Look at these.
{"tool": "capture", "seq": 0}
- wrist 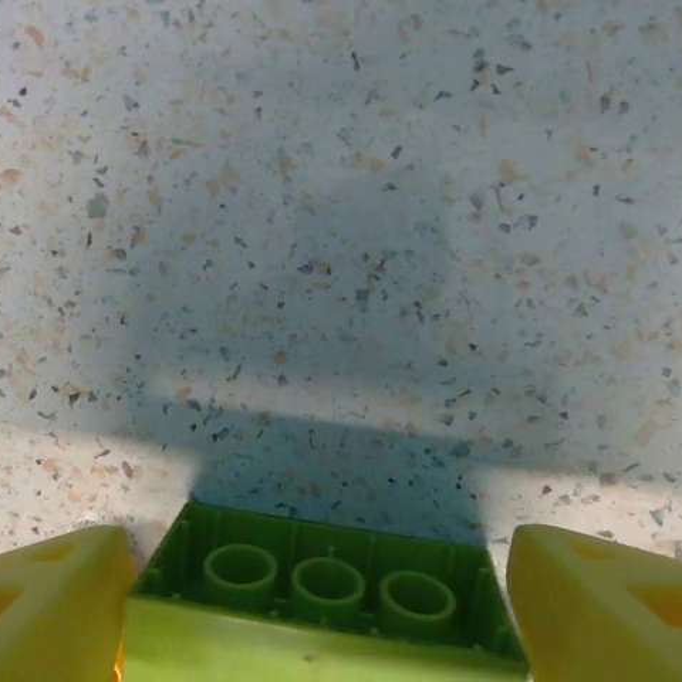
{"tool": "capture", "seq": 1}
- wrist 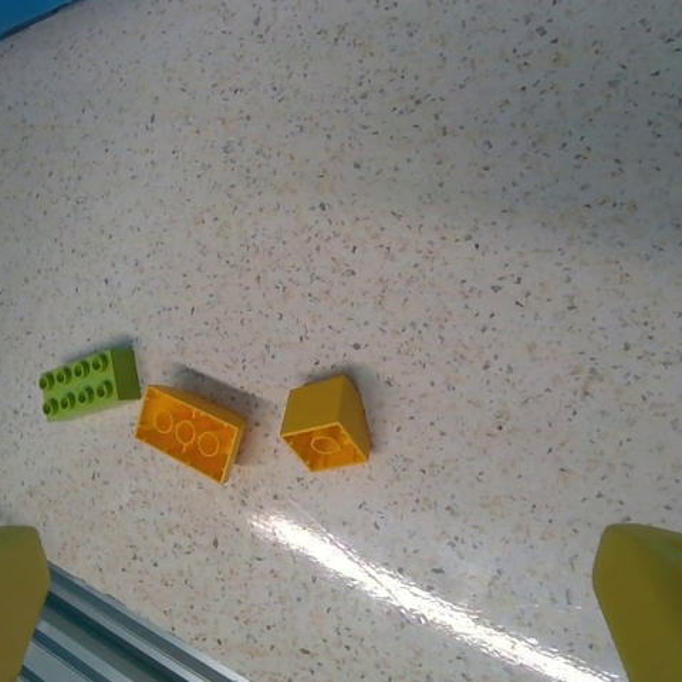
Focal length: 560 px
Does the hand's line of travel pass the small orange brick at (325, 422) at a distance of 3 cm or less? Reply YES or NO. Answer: NO
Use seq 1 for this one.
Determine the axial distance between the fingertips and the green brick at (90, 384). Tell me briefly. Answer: Approx. 21.8 cm.
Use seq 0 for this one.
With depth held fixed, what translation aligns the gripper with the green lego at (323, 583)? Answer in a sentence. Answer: Slide 0.1 cm to the right and 0.7 cm down.
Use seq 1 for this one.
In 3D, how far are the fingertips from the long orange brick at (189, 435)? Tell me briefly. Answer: Around 21.1 cm to the long orange brick at (189, 435).
